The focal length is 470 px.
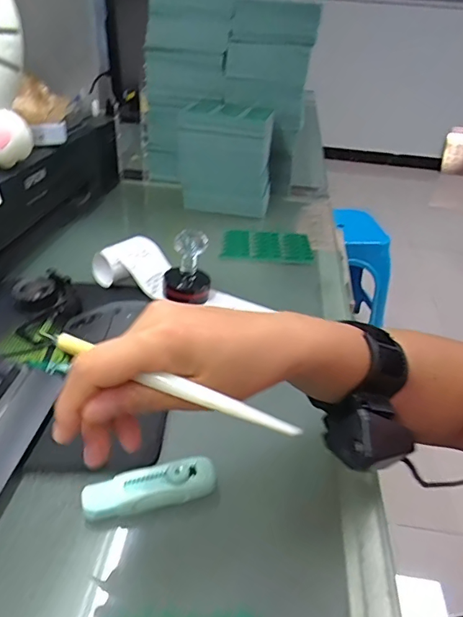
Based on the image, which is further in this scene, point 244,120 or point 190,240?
point 244,120

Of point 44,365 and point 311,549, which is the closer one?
point 311,549

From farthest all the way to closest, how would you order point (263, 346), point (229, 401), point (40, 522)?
point (40, 522) > point (263, 346) > point (229, 401)

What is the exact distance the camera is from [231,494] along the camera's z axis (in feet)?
1.12

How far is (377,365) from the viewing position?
306 mm

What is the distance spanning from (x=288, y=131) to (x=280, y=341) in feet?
1.93

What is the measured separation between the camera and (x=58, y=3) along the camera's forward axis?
1.62 meters

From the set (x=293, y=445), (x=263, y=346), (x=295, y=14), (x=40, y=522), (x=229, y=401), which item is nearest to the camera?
(x=229, y=401)

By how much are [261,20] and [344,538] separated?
0.69 meters

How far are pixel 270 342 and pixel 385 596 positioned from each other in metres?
0.17

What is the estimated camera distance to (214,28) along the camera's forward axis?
714mm

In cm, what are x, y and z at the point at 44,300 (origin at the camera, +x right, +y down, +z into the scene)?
(-17.4, -0.8, 43.9)

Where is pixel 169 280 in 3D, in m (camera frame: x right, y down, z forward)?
(-0.069, -0.031, 0.524)

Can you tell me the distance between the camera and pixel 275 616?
278 mm

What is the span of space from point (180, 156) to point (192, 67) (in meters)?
0.16

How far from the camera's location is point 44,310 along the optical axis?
1.447ft

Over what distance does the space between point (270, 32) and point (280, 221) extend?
0.923ft

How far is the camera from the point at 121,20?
3.250 feet

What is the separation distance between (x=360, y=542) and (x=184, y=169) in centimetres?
57.8

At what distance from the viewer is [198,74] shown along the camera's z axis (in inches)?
29.88

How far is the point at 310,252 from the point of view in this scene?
0.66 metres

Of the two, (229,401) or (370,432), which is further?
(370,432)

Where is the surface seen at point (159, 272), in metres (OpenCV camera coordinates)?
(-0.084, -0.043, 0.554)
